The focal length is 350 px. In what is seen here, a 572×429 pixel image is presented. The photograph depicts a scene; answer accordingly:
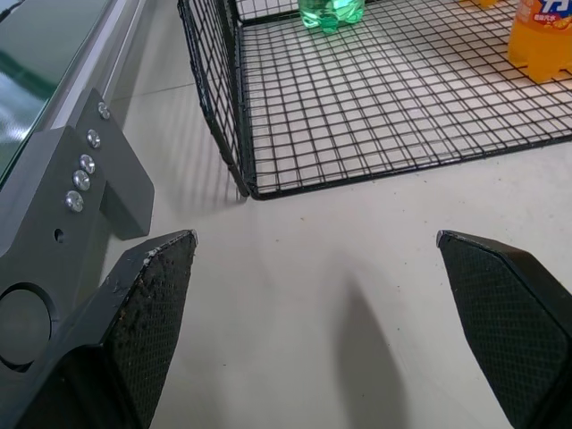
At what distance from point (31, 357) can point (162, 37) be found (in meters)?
0.36

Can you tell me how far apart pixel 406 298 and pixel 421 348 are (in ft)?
0.07

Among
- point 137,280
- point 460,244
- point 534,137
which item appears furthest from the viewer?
point 534,137

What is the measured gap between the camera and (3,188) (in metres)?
0.12

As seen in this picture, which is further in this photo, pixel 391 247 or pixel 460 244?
pixel 391 247

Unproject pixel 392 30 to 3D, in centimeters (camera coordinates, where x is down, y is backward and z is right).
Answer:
(-16.4, -30.9, 9.5)

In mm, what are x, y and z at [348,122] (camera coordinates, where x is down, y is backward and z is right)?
(-61, -230, 41)

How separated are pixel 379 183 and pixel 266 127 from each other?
0.09 metres

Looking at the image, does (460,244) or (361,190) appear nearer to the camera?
(460,244)

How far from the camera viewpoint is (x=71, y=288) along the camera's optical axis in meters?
0.12

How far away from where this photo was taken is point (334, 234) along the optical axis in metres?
0.17

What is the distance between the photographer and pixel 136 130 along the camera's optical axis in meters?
0.26

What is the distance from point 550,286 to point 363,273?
0.09 meters

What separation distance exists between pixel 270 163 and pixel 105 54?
113 mm

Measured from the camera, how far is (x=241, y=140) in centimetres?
23.1

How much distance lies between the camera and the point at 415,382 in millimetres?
119

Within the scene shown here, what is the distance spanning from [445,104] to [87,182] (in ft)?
0.69

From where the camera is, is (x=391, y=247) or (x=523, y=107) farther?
(x=523, y=107)

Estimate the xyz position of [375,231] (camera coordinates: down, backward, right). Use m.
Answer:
(0.008, -0.165, 0.042)

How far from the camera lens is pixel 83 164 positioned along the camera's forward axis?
0.14 meters

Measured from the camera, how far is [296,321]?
0.463 feet

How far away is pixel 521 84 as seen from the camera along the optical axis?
9.00 inches

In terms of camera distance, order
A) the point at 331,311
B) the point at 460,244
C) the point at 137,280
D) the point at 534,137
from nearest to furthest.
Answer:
the point at 137,280 → the point at 460,244 → the point at 331,311 → the point at 534,137
